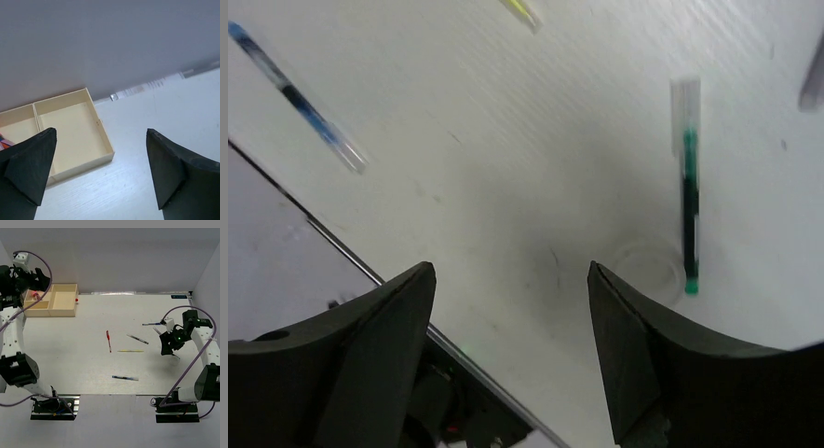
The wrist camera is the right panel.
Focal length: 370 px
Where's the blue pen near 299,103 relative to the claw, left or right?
Left.
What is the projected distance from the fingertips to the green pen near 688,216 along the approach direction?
7.6 cm.
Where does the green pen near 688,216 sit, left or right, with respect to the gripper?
Right.
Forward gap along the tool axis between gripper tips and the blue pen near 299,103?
17.4 cm.
